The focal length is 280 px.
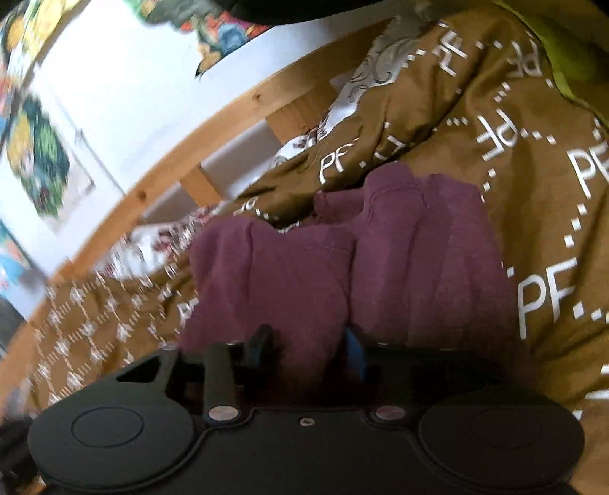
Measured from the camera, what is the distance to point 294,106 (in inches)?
15.20

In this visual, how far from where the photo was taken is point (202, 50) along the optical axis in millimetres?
371

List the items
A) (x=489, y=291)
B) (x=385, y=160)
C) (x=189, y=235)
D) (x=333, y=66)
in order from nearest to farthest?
1. (x=489, y=291)
2. (x=385, y=160)
3. (x=333, y=66)
4. (x=189, y=235)

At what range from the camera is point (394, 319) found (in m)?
0.111

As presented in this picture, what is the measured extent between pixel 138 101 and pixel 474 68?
0.546 meters

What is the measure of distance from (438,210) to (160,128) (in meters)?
0.520

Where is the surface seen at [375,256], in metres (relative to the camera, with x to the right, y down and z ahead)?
(0.030, -0.002, 0.128)

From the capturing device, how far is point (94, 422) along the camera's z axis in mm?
43

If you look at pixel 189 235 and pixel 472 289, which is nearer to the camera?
pixel 472 289

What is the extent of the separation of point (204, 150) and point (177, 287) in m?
0.236

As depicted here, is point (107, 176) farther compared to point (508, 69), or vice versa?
point (107, 176)

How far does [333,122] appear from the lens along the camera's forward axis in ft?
1.020

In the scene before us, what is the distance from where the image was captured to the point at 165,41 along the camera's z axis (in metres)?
0.349

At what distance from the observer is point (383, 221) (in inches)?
5.08

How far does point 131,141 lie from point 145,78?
0.133m

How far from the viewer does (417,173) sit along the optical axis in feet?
0.567

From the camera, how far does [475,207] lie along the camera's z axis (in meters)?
0.126

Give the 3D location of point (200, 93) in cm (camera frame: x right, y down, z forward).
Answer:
(-19.2, -29.7, 41.8)

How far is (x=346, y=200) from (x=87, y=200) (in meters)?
0.644

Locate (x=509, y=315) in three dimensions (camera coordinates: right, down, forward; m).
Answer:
(0.081, 0.022, 0.093)

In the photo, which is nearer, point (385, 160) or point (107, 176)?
point (385, 160)

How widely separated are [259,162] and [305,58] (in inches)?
7.62

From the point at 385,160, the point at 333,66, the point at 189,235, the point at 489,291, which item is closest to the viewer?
the point at 489,291
